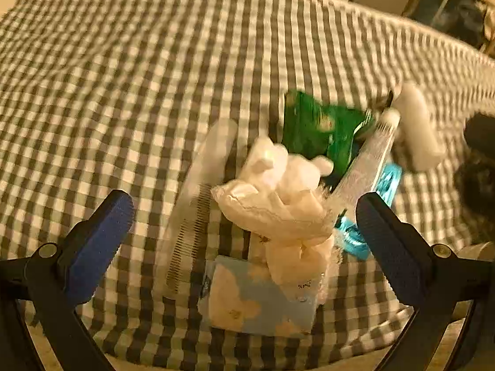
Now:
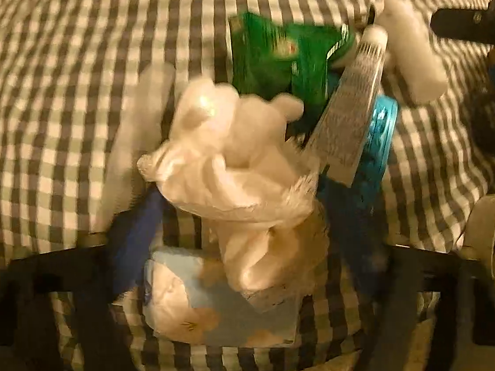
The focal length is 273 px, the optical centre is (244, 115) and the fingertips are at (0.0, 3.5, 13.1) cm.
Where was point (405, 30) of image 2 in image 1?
[414, 112]
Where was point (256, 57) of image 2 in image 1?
[303, 127]
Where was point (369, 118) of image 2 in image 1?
[378, 179]
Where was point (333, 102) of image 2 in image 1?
[354, 165]
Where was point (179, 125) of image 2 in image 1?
[249, 170]
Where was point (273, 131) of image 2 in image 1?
[310, 181]
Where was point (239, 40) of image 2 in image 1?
[291, 112]
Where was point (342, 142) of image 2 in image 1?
[357, 194]
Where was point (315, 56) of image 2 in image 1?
[346, 131]
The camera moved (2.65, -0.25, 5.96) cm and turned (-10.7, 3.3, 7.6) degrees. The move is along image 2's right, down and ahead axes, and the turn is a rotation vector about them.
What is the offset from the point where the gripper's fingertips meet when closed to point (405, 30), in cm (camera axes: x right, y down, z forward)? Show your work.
Same point in image 1: (414, 112)
Lens distortion: too large to triangulate
Depth by eye ≈ 18.5 cm
Right of the camera ≈ 13.1 cm
Down from the camera ≈ -6.9 cm
From the fingertips = (right, down, depth) - fingertips = (13.1, -6.9, 18.5) - (0.0, 3.5, 13.1) = (13.1, -10.4, 5.4) cm
Between the fingers? no
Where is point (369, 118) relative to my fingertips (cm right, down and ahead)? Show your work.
Same point in image 1: (378, 179)
Lens distortion: too large to triangulate
Depth by eye ≈ 14.7 cm
Right of the camera ≈ 7.3 cm
Down from the camera ≈ 0.2 cm
From the fingertips = (right, down, depth) - fingertips = (7.3, 0.2, 14.7) - (0.0, 3.5, 13.1) = (7.3, -3.3, 1.6) cm
Between the fingers? no
